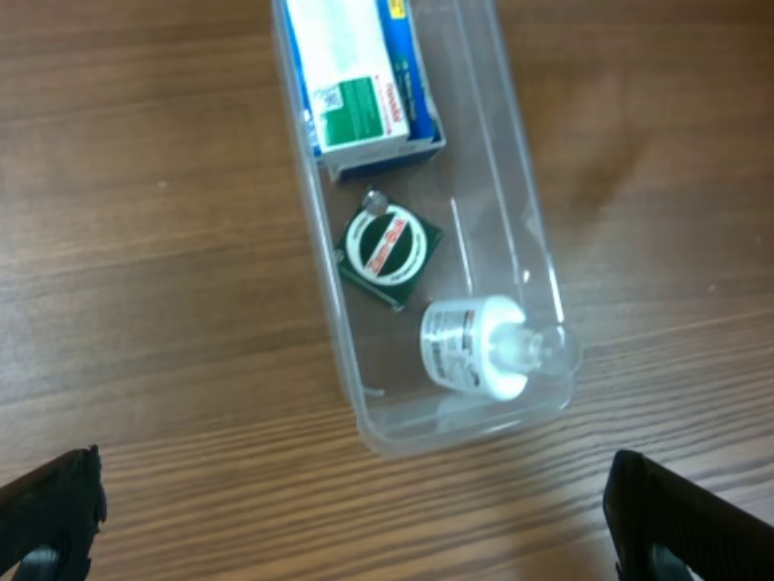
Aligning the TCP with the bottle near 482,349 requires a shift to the right.
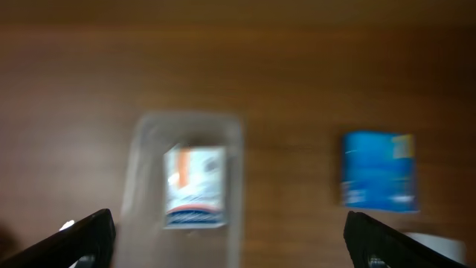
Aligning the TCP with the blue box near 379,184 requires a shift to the right.
